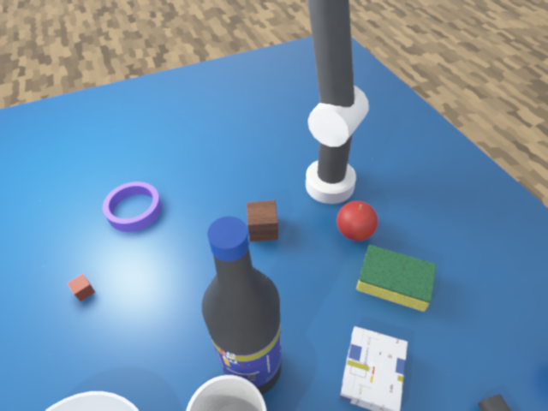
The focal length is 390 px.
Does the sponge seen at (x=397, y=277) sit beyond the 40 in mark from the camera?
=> nope
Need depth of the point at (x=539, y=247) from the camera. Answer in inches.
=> 25.0 in
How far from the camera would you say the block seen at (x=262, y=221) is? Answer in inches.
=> 24.4 in
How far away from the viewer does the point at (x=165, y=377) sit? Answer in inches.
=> 20.4 in
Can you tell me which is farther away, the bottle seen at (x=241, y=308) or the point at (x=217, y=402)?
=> the point at (x=217, y=402)
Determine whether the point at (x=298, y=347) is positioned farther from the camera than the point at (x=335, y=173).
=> nope
